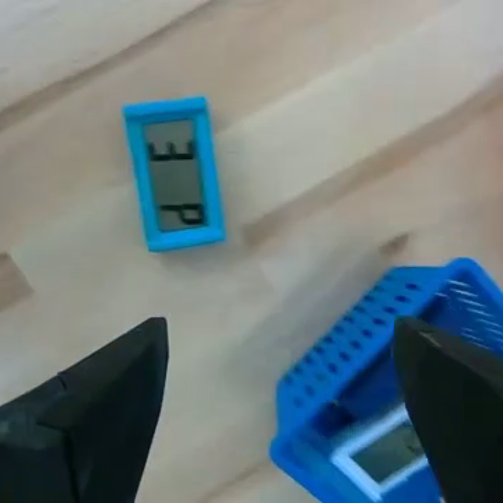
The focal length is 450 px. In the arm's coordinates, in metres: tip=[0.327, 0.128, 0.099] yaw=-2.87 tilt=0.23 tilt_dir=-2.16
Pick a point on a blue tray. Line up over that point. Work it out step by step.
Blue tray: pixel (359, 393)
Going straight down, the gripper lands at: (221, 250)
Error right in the picture ≈ 0.051 m
Error up in the picture ≈ -0.054 m
Picture right, in the arm's axes = (cos(yaw), sin(yaw)) = (cos(-2.87), sin(-2.87)) = (-0.963, -0.268)
Picture up, in the arm's axes = (-sin(yaw), cos(yaw)) = (0.268, -0.963)
Move = error right × picture right + error up × picture up = 0.051 × (-0.963, -0.268) + (-0.054) × (0.268, -0.963) = (-0.064, 0.038) m
Goal = tip + move = (0.327, 0.128) + (-0.064, 0.038) = (0.263, 0.166) m
Length of the move = √((-0.064)² + 0.038²) = 0.074 m
Lined up to begin with (within 0.02 m)? 0.074 ≥ 0.02, so no
